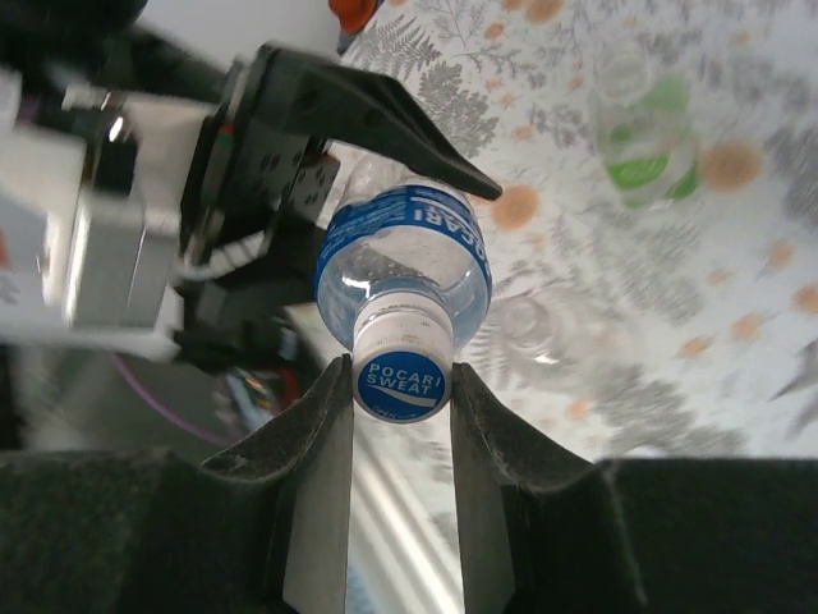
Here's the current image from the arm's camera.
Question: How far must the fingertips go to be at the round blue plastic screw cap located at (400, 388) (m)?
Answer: 0.017

